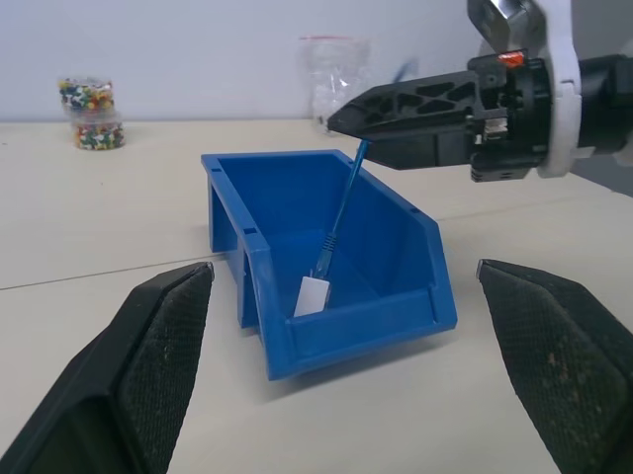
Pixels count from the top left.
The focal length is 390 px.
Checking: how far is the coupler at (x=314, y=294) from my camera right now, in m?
0.266
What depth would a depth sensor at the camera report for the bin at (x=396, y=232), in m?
0.270
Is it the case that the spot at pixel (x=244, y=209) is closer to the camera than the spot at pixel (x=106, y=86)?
Yes
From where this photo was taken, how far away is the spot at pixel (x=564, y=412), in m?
0.068
